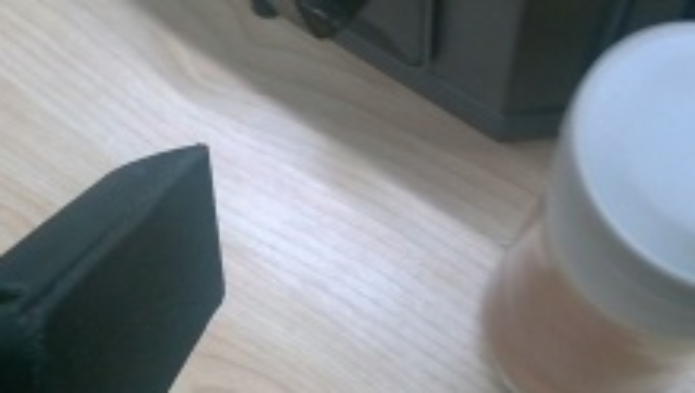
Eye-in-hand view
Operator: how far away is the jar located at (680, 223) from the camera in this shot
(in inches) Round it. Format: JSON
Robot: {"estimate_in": 4}
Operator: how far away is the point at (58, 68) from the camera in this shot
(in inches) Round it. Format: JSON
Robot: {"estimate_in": 11}
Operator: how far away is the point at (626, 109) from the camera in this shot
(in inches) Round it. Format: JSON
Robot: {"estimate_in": 4}
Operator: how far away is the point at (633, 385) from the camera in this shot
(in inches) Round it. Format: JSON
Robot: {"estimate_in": 7}
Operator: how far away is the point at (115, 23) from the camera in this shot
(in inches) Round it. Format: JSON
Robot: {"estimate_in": 12}
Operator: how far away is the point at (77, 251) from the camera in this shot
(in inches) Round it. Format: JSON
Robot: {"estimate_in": 3}
